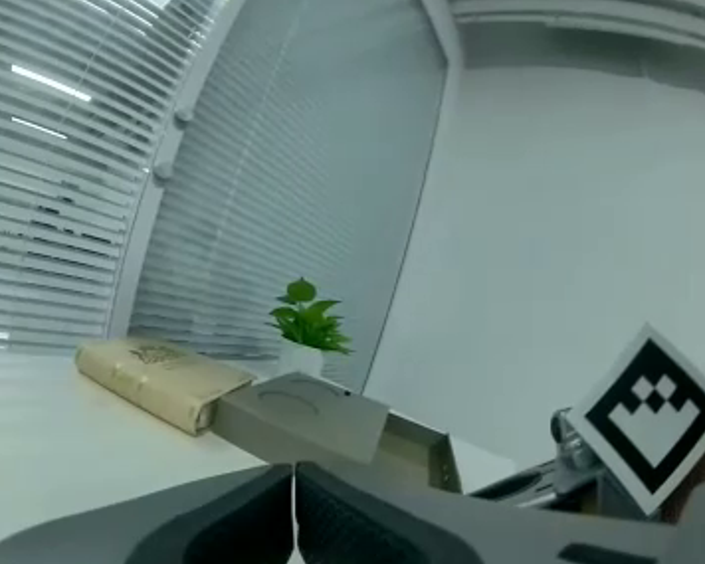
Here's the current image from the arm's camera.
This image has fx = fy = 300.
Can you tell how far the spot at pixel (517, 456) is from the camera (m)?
That's 1.10 m.

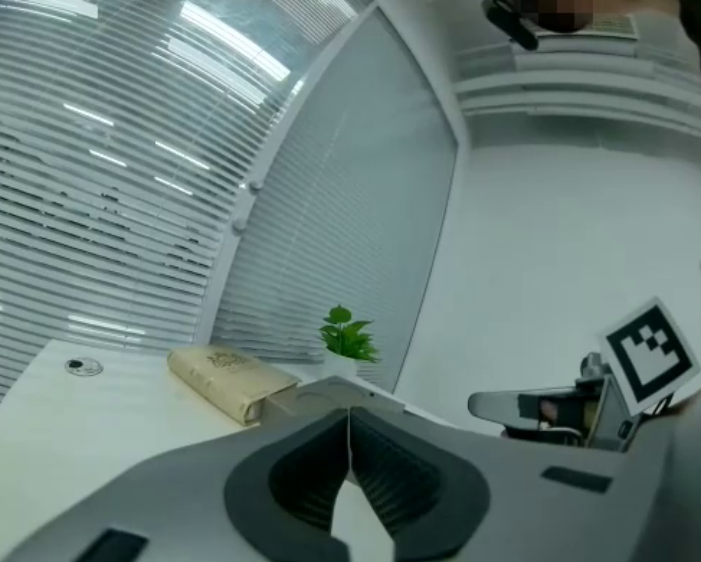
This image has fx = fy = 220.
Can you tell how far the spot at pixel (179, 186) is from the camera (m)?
That's 0.38 m.

